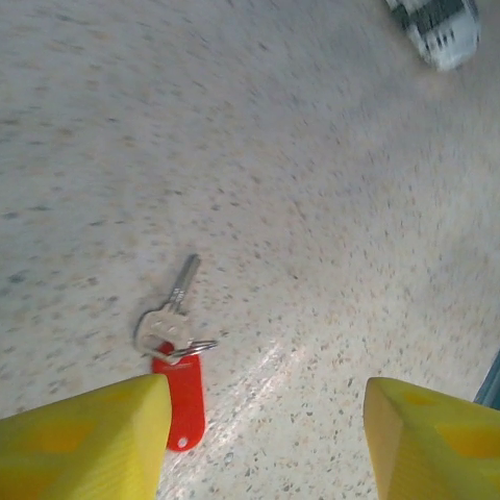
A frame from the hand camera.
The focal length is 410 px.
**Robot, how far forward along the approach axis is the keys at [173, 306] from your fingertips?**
roughly 3.6 inches

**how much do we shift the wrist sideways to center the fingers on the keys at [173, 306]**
left by 1.8 inches

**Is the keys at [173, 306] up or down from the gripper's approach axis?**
down

